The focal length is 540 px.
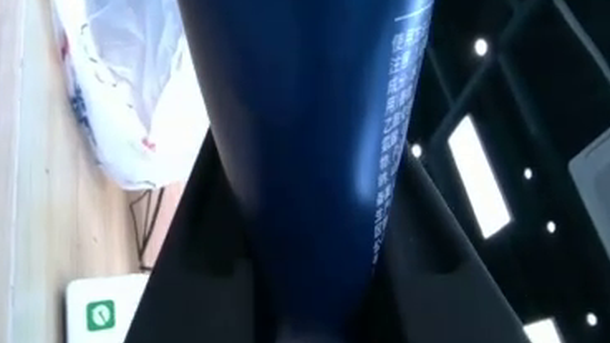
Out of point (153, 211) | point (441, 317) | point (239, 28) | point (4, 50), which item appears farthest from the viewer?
point (153, 211)

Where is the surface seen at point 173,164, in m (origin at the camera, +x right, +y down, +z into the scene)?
(-0.136, -0.007, 0.553)

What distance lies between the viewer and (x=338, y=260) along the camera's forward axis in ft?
0.265

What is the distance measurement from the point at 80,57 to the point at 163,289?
39.3cm

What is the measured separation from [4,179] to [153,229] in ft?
1.620

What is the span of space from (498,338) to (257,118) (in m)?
0.042

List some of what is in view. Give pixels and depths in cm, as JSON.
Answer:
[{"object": "tube", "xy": [304, 52], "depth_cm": 5.6}]

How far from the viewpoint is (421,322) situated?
75mm

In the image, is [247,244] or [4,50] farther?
[4,50]

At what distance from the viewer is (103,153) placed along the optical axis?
1.552 ft

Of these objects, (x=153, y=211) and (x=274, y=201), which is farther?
(x=153, y=211)

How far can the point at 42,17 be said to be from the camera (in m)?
0.382

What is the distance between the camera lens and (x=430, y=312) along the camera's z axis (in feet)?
0.250

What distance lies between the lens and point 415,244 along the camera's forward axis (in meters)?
0.087

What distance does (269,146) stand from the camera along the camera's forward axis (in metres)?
0.065

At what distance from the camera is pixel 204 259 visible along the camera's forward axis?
82 millimetres

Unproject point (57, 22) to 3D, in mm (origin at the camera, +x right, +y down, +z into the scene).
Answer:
(-193, -116, 404)

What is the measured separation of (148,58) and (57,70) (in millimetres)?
245
